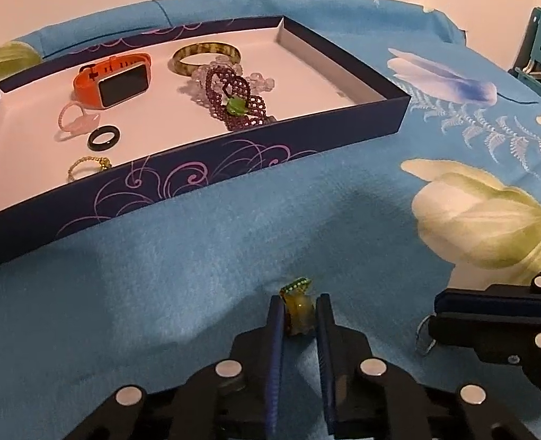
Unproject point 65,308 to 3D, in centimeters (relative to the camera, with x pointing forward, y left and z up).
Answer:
(12.1, 9.2, -3.9)

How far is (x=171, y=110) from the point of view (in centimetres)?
21.6

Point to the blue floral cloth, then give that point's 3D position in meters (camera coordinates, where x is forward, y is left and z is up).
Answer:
(82, 331), at (0.116, 0.080, -0.046)

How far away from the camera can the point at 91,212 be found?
0.470 ft

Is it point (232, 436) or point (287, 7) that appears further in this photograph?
point (287, 7)

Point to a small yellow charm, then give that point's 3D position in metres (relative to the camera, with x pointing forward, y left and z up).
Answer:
(297, 317), at (0.122, -0.010, -0.038)

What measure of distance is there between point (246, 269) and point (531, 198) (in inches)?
8.44

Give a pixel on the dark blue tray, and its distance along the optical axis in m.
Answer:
(188, 188), 0.167 m

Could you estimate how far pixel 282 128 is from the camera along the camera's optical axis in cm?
16.6

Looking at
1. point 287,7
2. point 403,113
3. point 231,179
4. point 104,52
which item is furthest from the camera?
point 287,7

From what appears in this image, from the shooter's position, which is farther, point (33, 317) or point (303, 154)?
point (303, 154)

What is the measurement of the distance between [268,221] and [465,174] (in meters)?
0.14

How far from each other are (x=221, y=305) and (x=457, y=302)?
97 mm

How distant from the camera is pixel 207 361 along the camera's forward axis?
0.12 m

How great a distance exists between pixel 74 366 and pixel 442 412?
0.13m

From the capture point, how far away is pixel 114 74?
20.0 centimetres

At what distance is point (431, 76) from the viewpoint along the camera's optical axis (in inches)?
12.07

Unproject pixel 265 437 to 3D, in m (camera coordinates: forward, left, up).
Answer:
(0.068, 0.002, -0.053)

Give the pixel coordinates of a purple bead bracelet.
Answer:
[237, 103]

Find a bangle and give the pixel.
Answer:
(204, 55)

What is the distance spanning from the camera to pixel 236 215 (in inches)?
6.38

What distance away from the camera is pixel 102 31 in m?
0.27

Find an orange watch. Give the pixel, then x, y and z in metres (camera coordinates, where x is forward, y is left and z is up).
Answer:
[115,84], at (0.206, 0.116, 0.098)
